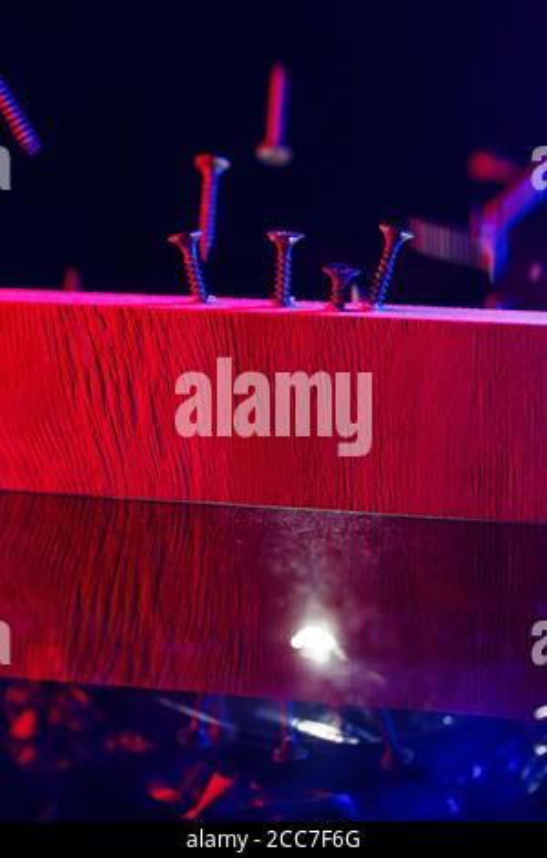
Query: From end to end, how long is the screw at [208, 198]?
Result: ~2.8 cm
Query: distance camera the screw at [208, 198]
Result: ~37.1 cm
